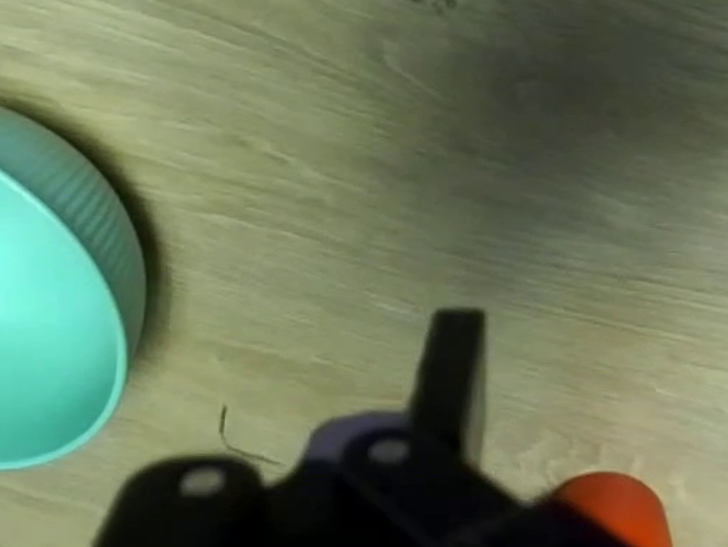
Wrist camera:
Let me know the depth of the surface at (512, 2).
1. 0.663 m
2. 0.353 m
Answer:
2
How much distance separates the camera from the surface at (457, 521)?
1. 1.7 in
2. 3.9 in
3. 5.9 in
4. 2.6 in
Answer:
2
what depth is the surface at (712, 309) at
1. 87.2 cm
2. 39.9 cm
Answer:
2
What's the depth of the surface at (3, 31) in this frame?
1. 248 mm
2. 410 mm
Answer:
2
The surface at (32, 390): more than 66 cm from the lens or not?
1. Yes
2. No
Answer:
2
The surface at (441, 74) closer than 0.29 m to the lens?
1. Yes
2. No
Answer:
2
